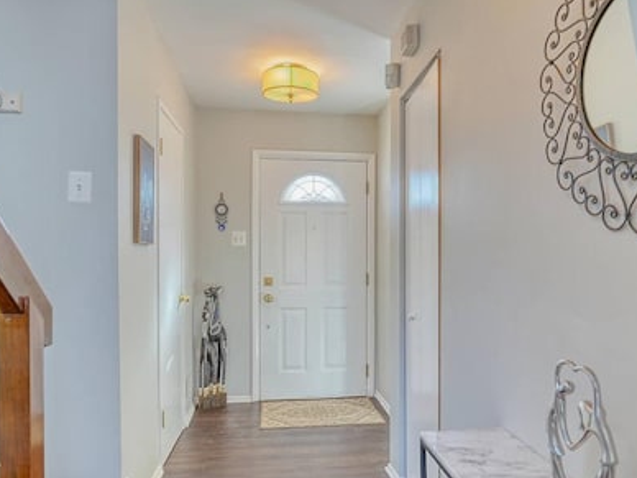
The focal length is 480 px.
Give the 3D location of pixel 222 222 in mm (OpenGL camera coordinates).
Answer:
(-791, 124, -4091)

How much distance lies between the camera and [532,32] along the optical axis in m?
1.29

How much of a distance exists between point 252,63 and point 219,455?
2483 mm

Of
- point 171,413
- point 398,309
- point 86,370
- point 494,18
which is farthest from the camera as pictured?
point 171,413

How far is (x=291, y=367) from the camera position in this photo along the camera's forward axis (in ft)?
13.4

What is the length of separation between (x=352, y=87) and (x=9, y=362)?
3088mm

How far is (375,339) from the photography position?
417cm

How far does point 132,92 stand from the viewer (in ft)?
7.57

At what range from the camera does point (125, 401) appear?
2.08 m

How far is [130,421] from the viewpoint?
214 cm

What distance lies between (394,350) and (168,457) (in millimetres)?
1552

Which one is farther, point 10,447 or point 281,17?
point 281,17

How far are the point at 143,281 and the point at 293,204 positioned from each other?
1902 mm

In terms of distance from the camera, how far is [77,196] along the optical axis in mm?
2027

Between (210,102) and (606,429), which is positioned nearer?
(606,429)

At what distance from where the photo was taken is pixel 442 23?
1983mm

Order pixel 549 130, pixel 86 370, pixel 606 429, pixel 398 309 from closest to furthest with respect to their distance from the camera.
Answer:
pixel 606 429, pixel 549 130, pixel 86 370, pixel 398 309

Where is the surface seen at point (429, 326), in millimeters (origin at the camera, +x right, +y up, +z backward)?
(498, -392, -2091)

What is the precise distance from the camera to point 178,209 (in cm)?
335

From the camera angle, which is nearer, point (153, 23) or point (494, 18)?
point (494, 18)

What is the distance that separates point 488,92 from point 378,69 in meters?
1.83

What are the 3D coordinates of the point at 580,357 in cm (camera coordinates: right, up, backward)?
(60, -27, -104)

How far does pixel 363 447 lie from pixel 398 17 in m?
2.54
